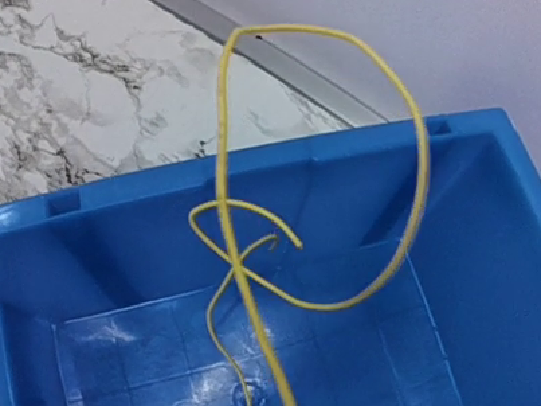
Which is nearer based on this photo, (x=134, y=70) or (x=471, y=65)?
(x=471, y=65)

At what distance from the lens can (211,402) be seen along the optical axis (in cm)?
21.6

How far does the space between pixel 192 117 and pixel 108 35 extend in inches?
4.09

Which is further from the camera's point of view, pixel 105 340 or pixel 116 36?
pixel 116 36

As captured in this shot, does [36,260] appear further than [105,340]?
No

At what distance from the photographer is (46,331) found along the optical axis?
214mm

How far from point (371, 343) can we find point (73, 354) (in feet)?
0.520

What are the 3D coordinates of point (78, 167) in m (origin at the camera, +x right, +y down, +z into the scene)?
(-0.119, -0.023, 0.271)

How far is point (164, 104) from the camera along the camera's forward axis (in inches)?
11.66

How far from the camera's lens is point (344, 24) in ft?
0.921

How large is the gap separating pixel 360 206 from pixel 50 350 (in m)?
0.170

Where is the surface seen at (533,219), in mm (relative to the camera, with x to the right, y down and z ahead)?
(99, 5, 155)

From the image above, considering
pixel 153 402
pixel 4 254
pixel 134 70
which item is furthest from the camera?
pixel 134 70

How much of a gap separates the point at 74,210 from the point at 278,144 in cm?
7.0

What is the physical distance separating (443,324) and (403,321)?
0.023m

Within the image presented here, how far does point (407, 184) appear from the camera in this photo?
19.5cm

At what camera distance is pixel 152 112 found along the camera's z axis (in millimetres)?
293

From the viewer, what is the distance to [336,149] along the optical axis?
6.18 inches

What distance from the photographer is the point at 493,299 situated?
18.6 cm

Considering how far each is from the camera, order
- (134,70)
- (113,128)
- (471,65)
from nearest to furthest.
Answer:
(471,65), (113,128), (134,70)

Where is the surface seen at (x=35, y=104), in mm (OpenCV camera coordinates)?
(-162, -70, 289)

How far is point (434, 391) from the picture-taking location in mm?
225

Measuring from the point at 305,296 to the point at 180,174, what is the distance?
12.3cm
